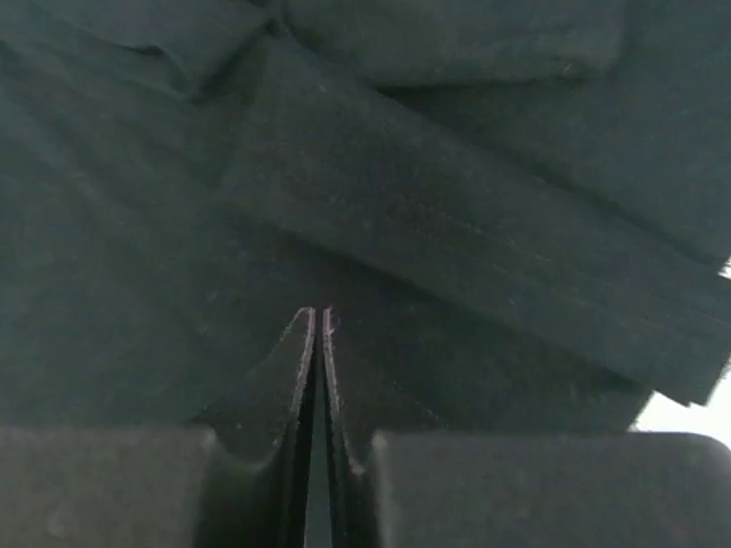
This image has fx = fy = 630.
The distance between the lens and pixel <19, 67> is 17 centimetres.
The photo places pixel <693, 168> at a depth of 16 centimetres.
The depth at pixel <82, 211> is 18 centimetres.
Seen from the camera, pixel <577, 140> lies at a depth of 16 centimetres.
